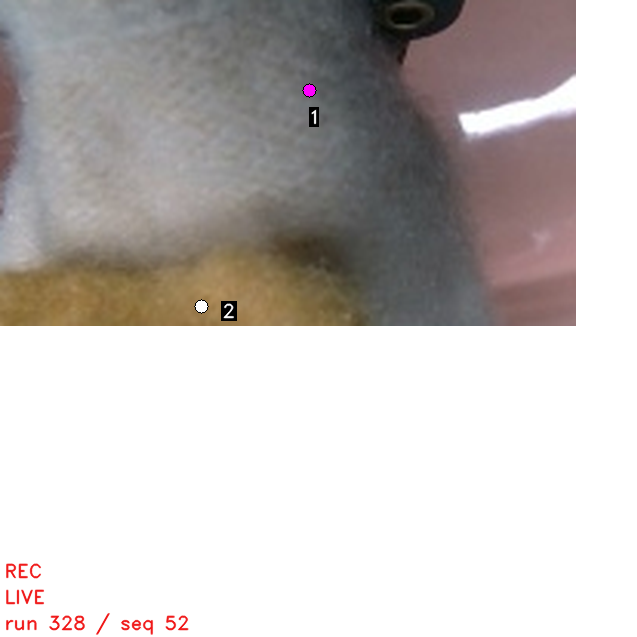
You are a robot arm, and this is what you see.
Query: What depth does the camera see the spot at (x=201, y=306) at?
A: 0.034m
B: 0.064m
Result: B: 0.064m
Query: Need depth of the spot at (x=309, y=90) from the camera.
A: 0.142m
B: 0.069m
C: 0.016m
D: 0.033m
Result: B: 0.069m
